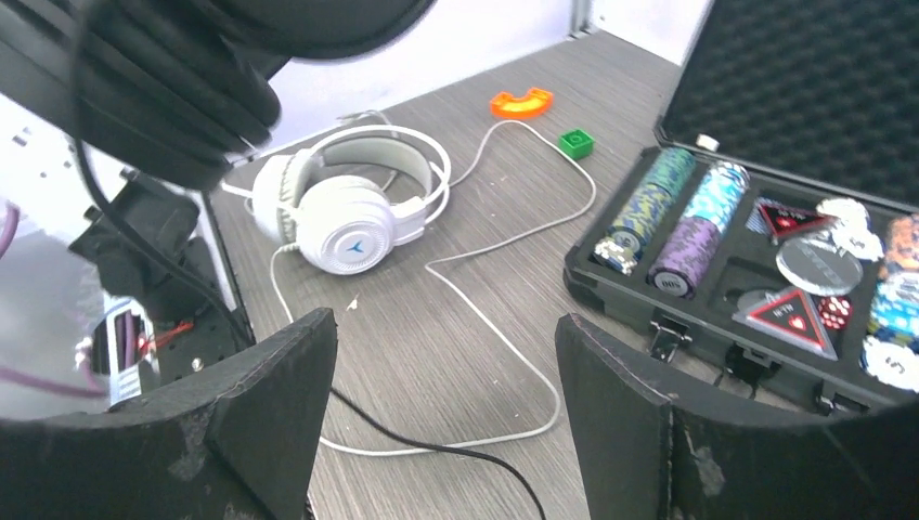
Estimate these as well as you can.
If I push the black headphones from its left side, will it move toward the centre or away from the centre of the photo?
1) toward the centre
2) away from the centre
1) toward the centre
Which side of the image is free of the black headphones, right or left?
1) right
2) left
1) right
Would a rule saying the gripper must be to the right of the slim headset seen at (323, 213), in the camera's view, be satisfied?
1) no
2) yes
2) yes
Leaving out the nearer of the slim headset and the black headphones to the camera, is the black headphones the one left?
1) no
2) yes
1) no
